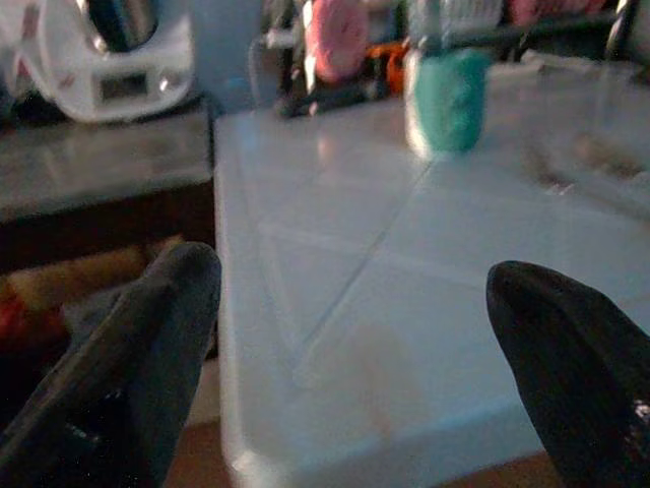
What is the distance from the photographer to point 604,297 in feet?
0.249

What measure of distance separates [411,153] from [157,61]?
61.3 centimetres

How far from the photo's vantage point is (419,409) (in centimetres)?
16.3

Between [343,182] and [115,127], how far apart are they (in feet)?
1.975

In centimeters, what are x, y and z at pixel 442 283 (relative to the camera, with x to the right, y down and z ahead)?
(6.4, 2.3, 23.4)

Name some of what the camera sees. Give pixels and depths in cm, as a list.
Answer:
- mug (446, 88): 37.6 cm

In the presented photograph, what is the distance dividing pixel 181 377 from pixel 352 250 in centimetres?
20.5

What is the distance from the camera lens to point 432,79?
377 millimetres

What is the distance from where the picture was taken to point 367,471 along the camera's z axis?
15.3cm

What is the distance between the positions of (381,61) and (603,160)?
18.92 inches

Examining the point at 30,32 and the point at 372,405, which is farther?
the point at 30,32

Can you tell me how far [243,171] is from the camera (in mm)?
459

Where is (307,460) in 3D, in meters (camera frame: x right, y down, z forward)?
(-0.008, 0.080, 0.151)

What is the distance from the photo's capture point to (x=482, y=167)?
0.384 m

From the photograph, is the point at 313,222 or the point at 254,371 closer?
the point at 254,371

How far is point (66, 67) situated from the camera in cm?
78.6

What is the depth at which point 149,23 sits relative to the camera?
0.811m

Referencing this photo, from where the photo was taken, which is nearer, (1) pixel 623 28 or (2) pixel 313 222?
(2) pixel 313 222
